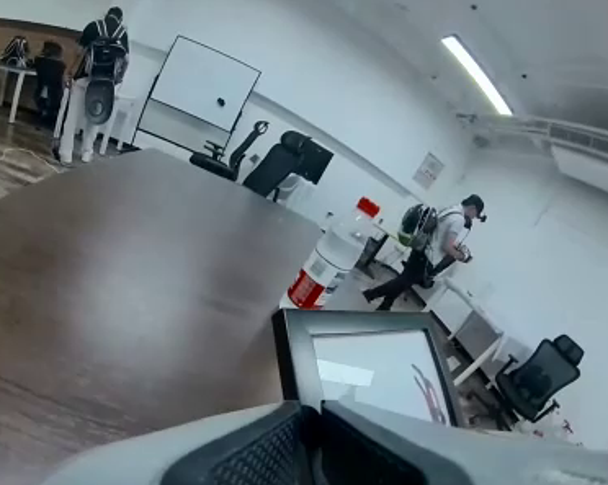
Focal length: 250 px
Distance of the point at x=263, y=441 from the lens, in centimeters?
6.9 centimeters

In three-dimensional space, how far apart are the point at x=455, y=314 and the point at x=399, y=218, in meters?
1.980 meters

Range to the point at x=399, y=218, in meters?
4.360 meters

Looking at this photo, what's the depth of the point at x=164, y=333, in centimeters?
24.4 centimeters

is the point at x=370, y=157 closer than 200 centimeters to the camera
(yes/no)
no

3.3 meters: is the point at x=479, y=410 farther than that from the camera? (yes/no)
no

